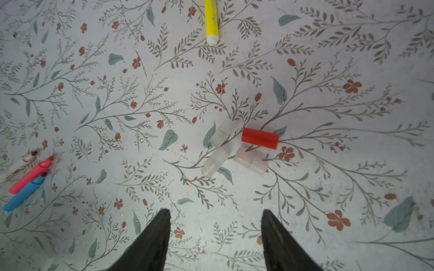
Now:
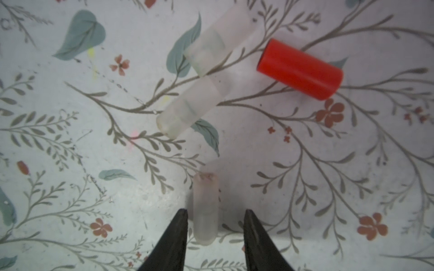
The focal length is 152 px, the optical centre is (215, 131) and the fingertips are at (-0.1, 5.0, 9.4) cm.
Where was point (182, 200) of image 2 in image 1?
[218, 212]
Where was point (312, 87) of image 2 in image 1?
[267, 145]
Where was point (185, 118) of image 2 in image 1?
[214, 168]
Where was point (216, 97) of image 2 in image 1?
[225, 155]
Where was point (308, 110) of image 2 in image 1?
[274, 153]
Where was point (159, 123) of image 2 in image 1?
[202, 172]
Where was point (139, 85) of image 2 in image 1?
[192, 155]
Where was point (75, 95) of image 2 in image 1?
[166, 164]
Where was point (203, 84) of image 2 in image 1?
[219, 150]
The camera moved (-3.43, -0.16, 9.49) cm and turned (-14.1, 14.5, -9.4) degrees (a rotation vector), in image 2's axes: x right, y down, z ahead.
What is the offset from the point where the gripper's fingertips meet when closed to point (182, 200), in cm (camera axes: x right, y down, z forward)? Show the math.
Same point in image 1: (218, 212)
Lens distortion: small, but non-square pixels can throw off triangulation
Estimated depth ≈ 9.9 cm
Right of the camera ≈ -2.2 cm
Down from the camera ≈ 4.2 cm
From the fingertips = (right, down, depth) - fingertips = (-2.2, 4.2, 9.9) - (-0.1, 5.0, 9.4) = (-2.1, -0.8, 0.5) cm
Between the fingers? maybe
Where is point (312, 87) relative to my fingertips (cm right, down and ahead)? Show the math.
Same point in image 1: (267, 145)
Lens distortion: small
Without the rotation = (267, 145) rotated by (14.1, -14.5, 9.4) degrees = (227, 112)
Disparity in x = 227 - 312 = -85 px
Pixels from centre = 227 - 215 = 12 px
Depth = (focal length * move right - pixels from centre * move ahead) / disparity = (152 * (-3.43) - 12 * 9.49) / (-85) = (-521.36 - 113.88) / (-85) = -635.24 / (-85) = 7.5 cm
Right of the camera ≈ 4.8 cm
Down from the camera ≈ -2.0 cm
From the fingertips = (right, down, depth) - fingertips = (4.8, -2.0, 7.5) - (-0.1, 5.0, 9.4) = (4.9, -7.0, -1.9) cm
Between the fingers? no
